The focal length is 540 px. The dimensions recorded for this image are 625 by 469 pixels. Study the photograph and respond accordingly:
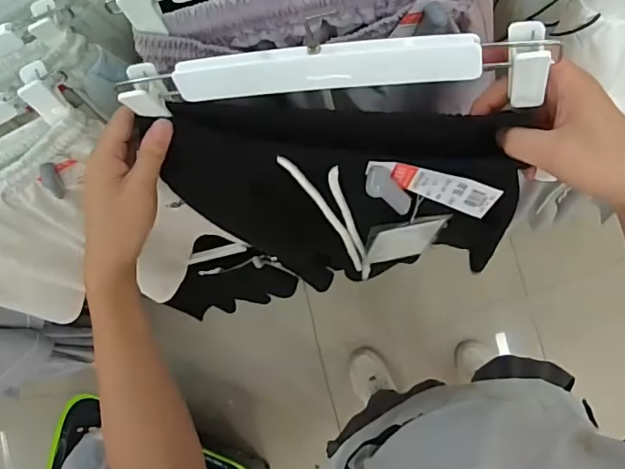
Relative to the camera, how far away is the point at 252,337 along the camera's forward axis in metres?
1.542

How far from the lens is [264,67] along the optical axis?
318mm

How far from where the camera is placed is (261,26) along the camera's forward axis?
0.417 meters

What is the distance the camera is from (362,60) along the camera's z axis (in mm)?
305

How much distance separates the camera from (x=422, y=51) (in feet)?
0.972

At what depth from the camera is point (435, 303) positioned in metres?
1.495

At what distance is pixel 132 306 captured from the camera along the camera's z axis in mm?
393

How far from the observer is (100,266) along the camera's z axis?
37.8cm

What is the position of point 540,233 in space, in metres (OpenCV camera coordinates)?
(0.585, 0.010, 1.309)

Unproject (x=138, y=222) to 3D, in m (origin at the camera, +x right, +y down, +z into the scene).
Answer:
(-0.128, -0.006, 0.385)

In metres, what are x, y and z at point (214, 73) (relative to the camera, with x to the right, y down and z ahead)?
(-0.063, -0.102, 0.331)

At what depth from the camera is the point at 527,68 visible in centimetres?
29.1
